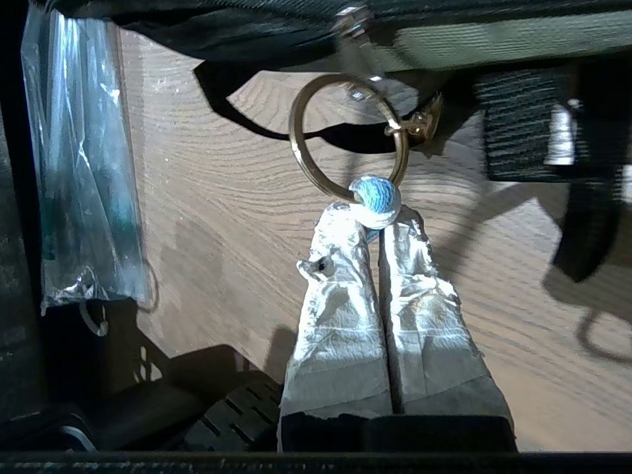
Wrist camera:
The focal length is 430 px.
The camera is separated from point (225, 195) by 44.3 centimetres.
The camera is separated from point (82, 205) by 55.2 centimetres.
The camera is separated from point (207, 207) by 47.0 centimetres.
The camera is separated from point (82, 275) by 58.6 centimetres.
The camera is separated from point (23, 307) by 62.0 centimetres.
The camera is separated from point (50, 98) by 52.7 centimetres.
